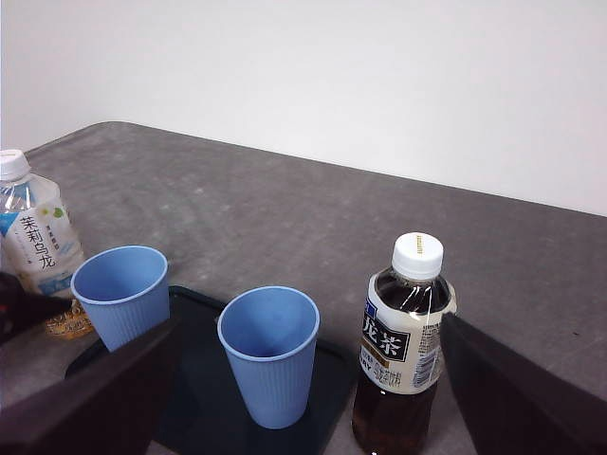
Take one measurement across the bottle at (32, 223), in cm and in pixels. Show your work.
True size ≈ 20.8 cm
Opposite edges: (4, 151), (76, 336)
Size in the image = sqrt((76 - 4)^2 + (336 - 151)^2) = 199 px
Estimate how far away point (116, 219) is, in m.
0.671
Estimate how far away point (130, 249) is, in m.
0.432
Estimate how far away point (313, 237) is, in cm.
62.8
